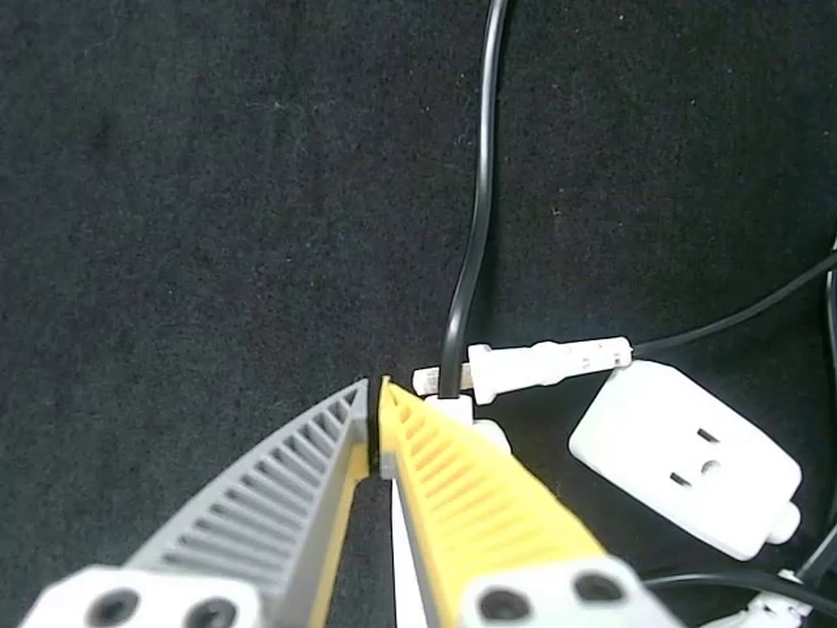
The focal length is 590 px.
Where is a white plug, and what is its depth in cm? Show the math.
Pixel: (655, 432)
Opposite edges: (597, 395), (796, 528)
Size in pixels = √((796 - 597)² + (528 - 395)²) = 239 px
Actual size ≈ 5.7 cm
Distance = focal length × actual size / size in pixels = 590 × 5.7 / 239 = 14.1 cm
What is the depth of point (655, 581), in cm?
15.2
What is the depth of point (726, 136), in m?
0.163
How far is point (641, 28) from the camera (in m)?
0.165
